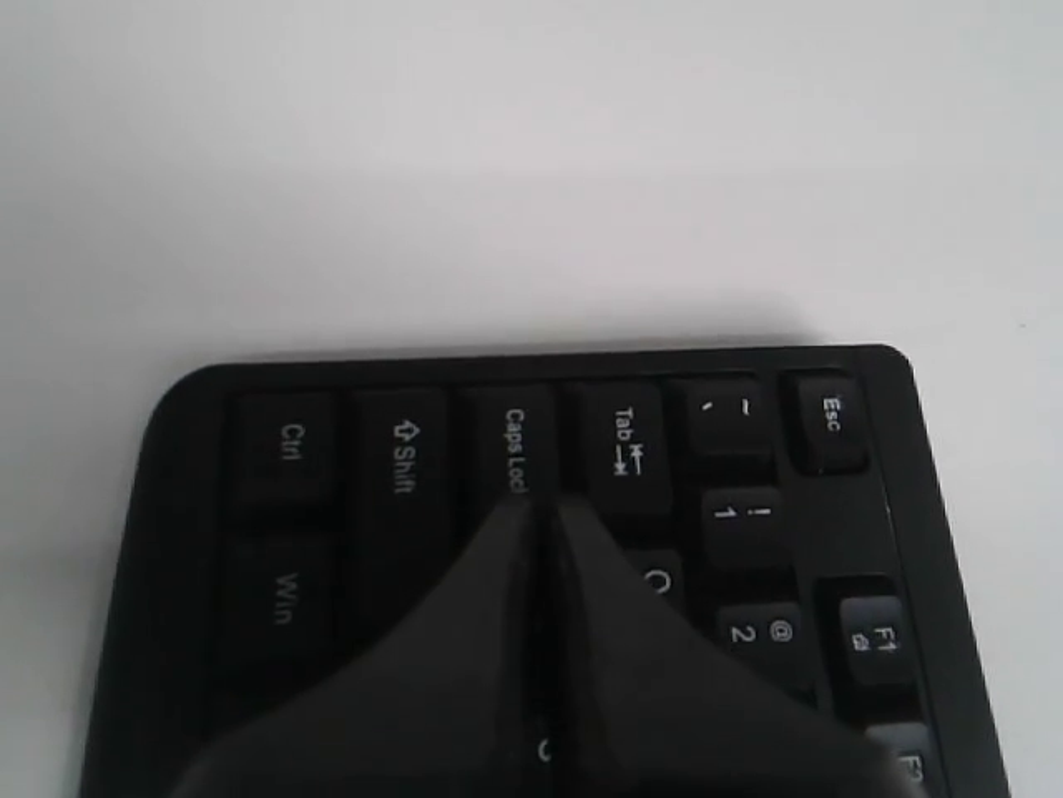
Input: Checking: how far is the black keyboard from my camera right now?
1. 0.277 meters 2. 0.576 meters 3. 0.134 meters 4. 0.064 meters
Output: 3
